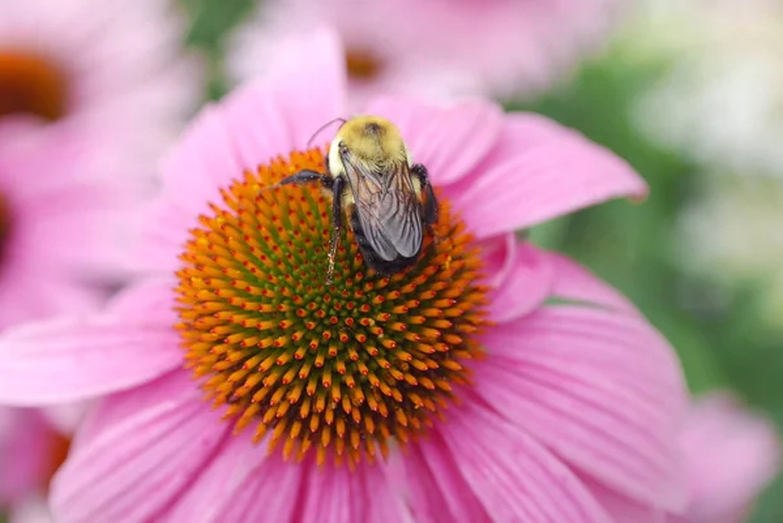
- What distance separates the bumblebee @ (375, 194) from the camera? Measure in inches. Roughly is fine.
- I'd say 5 inches.
